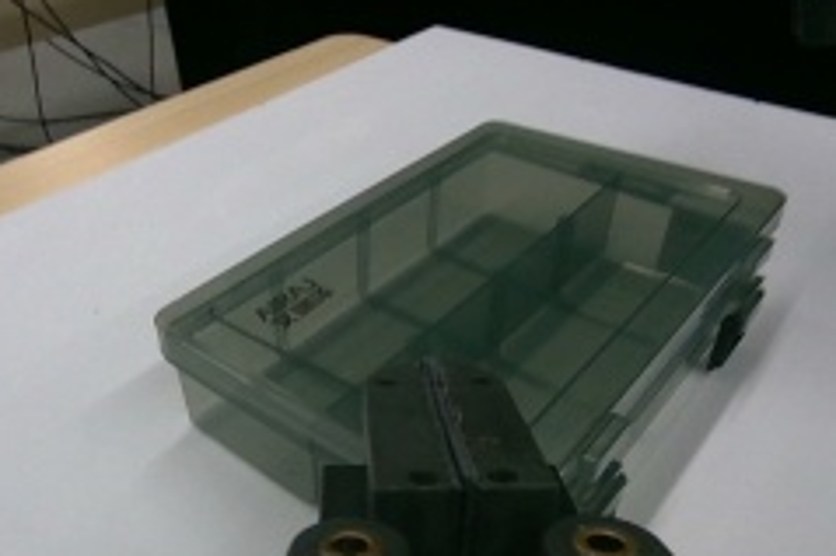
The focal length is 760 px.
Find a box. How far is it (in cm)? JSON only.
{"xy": [550, 257], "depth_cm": 29.5}
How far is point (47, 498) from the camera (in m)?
0.241
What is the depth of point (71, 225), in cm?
36.9
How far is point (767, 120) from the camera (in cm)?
46.7
